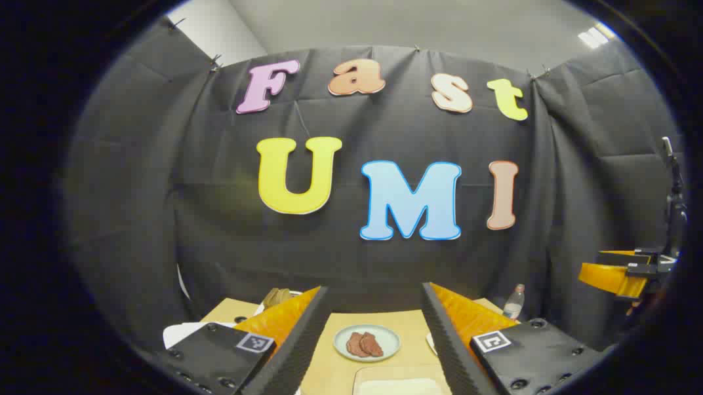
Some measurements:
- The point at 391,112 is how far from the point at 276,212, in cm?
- 64.7 centimeters
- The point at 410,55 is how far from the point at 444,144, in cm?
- 58.7 centimeters
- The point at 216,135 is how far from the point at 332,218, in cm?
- 71.7 centimeters
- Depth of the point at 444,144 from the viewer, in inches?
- 29.8 inches
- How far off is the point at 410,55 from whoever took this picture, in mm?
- 800 millimeters
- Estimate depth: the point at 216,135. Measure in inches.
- 32.0 inches
